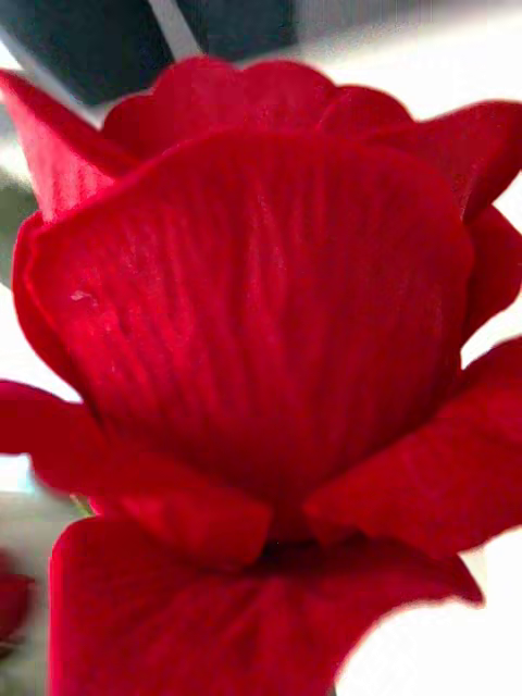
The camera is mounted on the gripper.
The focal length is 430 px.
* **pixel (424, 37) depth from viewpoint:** 27.6 cm
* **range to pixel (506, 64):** 25.7 cm
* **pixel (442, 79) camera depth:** 26.5 cm
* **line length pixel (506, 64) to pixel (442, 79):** 3.6 cm
